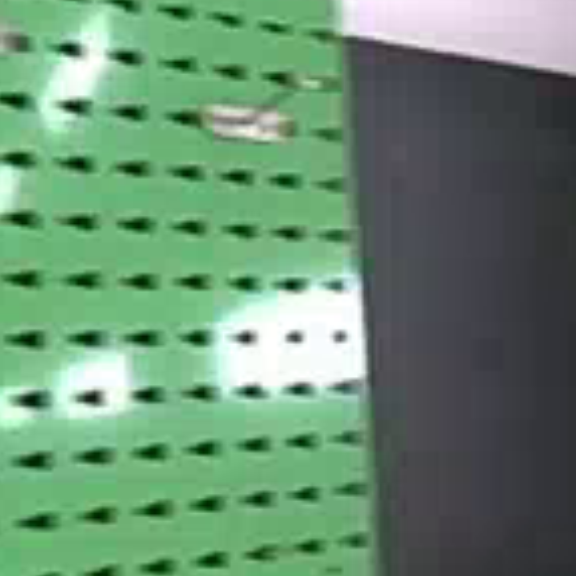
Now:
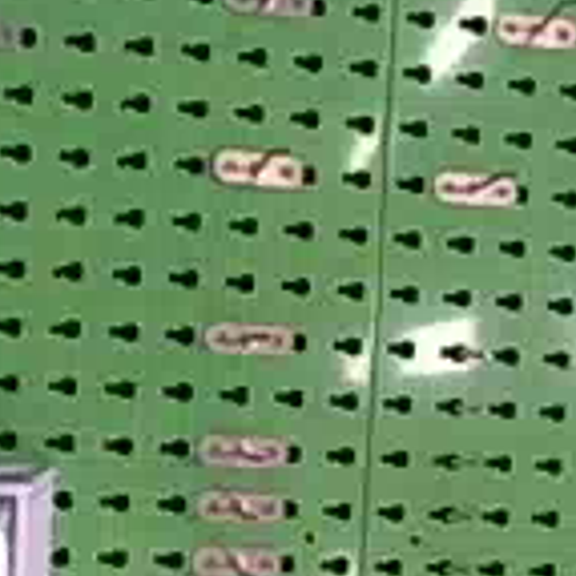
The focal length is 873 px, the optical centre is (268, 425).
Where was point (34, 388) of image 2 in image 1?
out of view
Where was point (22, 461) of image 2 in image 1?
out of view
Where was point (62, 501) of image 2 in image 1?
out of view
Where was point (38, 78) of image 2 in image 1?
out of view
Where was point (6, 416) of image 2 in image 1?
out of view
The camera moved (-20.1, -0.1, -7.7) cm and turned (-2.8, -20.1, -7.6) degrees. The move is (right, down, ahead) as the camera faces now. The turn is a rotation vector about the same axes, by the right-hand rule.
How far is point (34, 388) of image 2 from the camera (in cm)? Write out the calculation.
Match in image 1: out of view, so can't triangulate
Depth ~ 75.1 cm
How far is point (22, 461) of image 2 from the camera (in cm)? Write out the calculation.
Match in image 1: out of view, so can't triangulate
Depth ~ 75.2 cm
